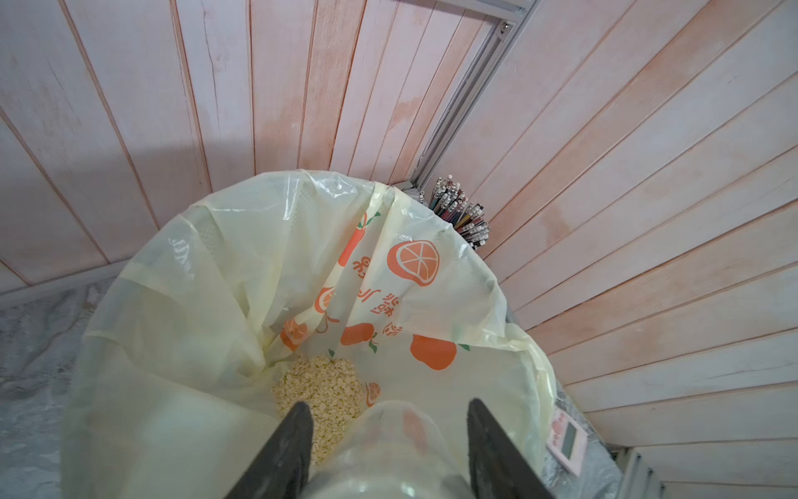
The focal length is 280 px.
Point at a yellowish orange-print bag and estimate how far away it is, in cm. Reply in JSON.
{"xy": [215, 268], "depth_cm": 18.3}
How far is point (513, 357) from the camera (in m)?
0.21
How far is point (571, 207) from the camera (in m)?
0.52
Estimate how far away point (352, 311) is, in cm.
32.1
